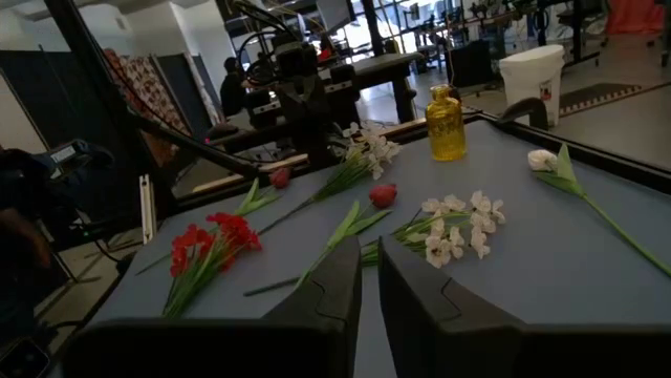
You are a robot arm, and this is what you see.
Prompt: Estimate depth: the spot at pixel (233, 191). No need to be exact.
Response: Approximately 0.8 metres

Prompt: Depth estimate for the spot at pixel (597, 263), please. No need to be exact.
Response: Approximately 0.3 metres

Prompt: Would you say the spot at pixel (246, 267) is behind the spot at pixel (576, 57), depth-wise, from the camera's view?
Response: No

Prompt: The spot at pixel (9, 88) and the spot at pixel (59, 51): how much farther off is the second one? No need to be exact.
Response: Approximately 0.5 metres

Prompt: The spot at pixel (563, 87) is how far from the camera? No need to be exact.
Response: Approximately 3.7 metres

